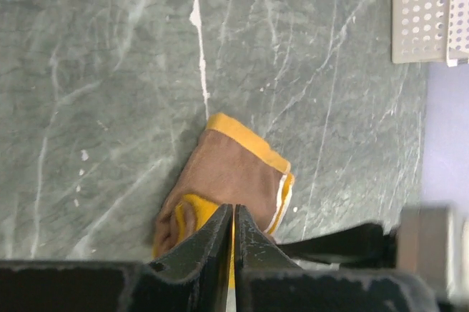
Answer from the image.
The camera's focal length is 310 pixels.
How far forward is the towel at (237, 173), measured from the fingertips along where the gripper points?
9.1 cm

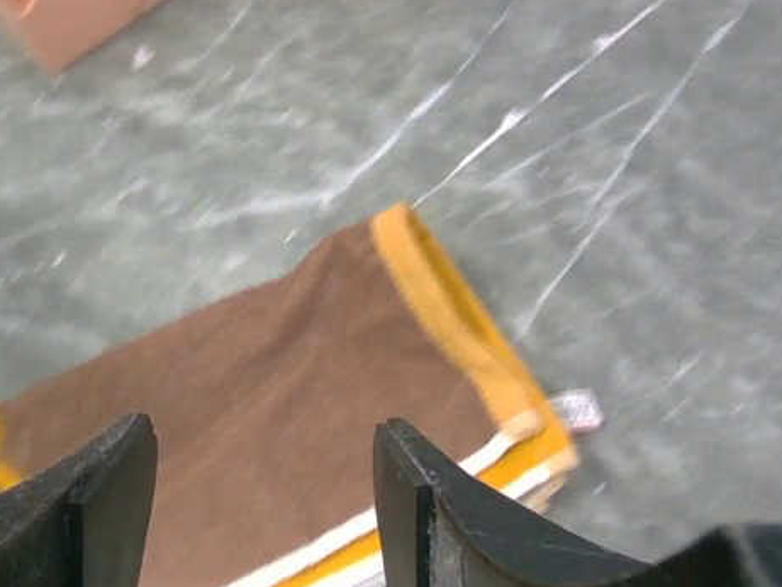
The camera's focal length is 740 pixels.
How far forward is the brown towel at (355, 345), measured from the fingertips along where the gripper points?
10.9 cm

